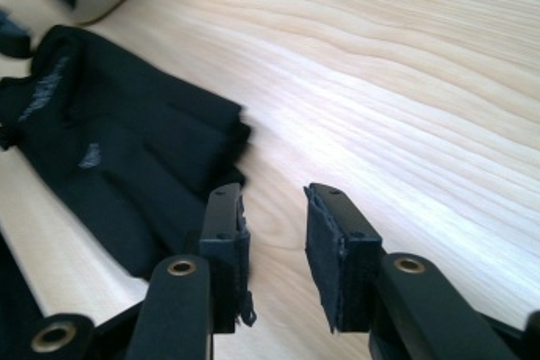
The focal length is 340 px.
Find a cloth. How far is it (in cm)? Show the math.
Position in the image: (129, 138)
Edges: (60, 198), (177, 78)
Apparent size = sqrt((177 - 60)^2 + (198 - 78)^2) = 168 px
Real size ≈ 9.5 cm
Depth = focal length * real size / apparent size = 340 * 9.5 / 168 = 19.2 cm
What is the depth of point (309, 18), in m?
0.228
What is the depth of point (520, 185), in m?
0.145
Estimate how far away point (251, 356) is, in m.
0.143
